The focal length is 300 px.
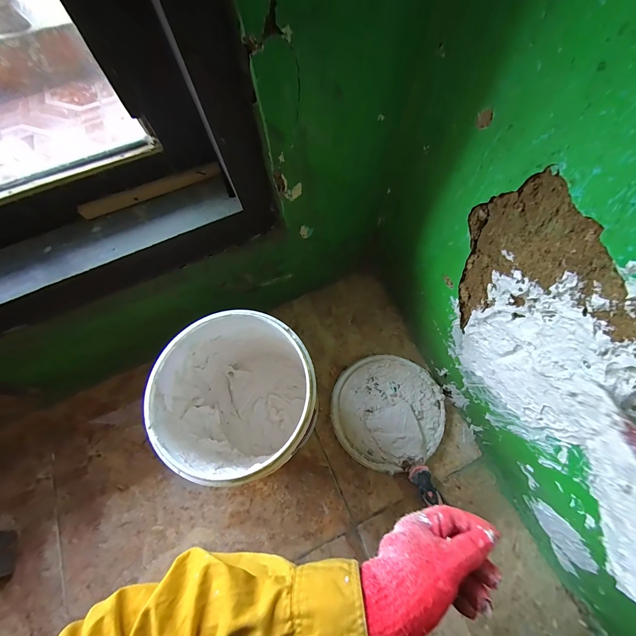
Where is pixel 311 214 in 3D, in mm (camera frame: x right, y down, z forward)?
(-9, -134, 391)

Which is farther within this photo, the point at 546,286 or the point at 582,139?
the point at 546,286

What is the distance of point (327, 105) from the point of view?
270 millimetres

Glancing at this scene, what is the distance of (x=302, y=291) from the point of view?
1.819 ft

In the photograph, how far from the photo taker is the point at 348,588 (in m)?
0.239

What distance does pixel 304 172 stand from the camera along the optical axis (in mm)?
328

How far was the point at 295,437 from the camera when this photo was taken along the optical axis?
0.308 m

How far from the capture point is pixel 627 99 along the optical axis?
0.169m

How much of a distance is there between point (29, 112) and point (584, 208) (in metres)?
1.563

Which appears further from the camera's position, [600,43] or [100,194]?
[100,194]

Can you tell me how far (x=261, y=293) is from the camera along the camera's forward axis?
513mm

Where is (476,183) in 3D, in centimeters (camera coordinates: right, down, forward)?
(15.2, -12.9, 28.9)

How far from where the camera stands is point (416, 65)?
292mm

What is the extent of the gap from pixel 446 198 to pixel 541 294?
0.467 feet

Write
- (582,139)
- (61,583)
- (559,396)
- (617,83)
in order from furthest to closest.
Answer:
(61,583)
(559,396)
(582,139)
(617,83)

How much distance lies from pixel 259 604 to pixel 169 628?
0.065 meters

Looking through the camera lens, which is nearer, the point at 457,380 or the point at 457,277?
the point at 457,277

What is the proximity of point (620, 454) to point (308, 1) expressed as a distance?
1.253 feet

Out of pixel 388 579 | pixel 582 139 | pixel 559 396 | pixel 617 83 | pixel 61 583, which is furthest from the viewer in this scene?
pixel 61 583

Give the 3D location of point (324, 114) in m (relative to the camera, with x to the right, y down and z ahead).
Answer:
(0.006, -0.187, 0.276)

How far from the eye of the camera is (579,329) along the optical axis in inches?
9.83

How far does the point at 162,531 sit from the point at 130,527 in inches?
1.89

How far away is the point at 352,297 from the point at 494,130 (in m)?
0.342
